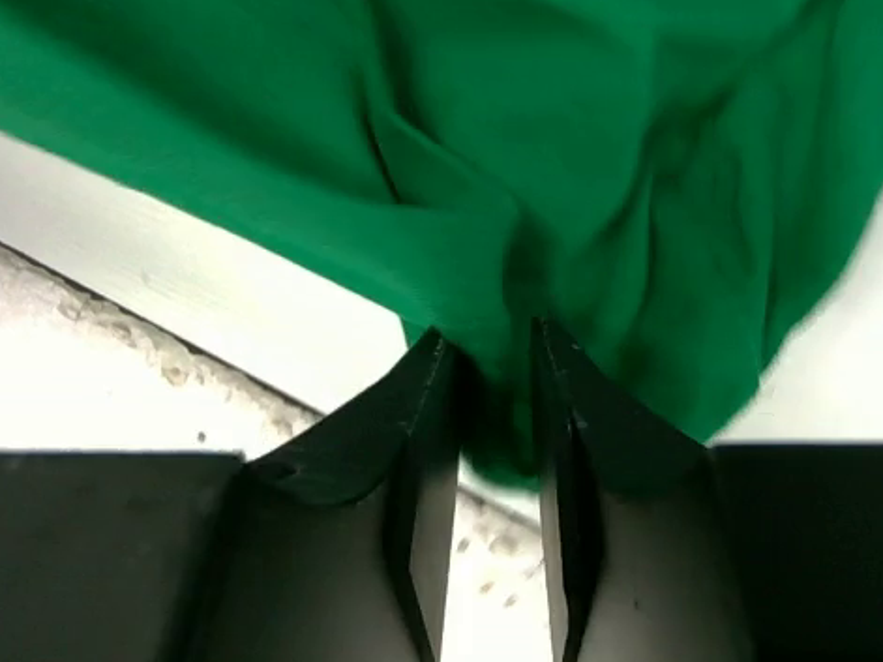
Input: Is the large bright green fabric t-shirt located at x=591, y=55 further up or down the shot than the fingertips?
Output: In the shot, the large bright green fabric t-shirt located at x=591, y=55 appears further up.
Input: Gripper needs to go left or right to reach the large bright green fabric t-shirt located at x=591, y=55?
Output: That's right.
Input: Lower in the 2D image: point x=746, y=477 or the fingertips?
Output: Point x=746, y=477 is lower in the 2D image.
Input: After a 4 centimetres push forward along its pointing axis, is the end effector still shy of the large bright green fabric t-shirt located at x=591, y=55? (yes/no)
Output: yes
